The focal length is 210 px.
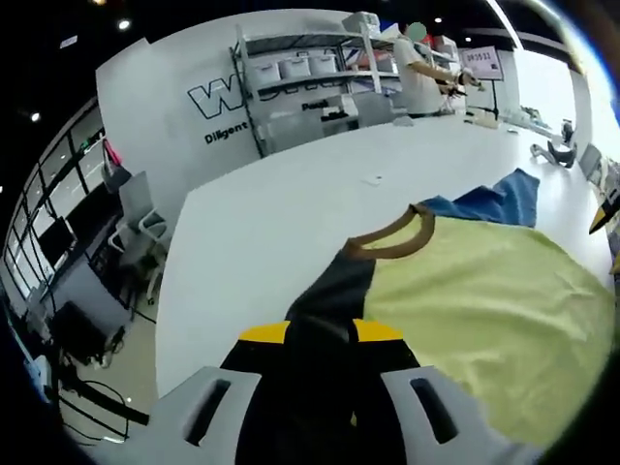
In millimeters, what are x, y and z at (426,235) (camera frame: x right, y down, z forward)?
(143, 5, 236)

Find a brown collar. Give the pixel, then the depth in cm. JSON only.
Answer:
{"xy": [392, 243], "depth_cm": 24.4}

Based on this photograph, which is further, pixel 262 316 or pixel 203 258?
pixel 203 258

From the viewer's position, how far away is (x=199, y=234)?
398 mm

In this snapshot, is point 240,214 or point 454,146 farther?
point 454,146

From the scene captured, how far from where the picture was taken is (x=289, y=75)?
1620 millimetres

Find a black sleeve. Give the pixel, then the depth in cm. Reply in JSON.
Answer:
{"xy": [324, 299], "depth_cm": 19.8}

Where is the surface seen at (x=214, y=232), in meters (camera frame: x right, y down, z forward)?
(-0.205, 0.002, 0.385)

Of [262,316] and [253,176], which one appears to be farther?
[253,176]

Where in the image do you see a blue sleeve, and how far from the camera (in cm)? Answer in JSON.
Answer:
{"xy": [489, 202], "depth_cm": 25.2}

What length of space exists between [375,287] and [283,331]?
13.0 cm

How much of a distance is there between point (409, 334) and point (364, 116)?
6.910 ft

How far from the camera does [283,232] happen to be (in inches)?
13.02

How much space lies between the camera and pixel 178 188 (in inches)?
78.58

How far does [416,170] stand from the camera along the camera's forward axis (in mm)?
424

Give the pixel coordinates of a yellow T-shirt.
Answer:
[485, 310]

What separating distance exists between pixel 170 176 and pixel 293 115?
1550 millimetres

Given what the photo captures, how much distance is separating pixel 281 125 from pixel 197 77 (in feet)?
4.352

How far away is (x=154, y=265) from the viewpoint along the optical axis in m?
1.491

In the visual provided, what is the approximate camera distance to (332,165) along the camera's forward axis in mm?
554

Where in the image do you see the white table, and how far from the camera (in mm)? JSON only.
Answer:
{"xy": [271, 202], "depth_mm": 431}

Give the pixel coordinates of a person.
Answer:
(417, 67)

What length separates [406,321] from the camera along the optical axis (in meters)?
0.158
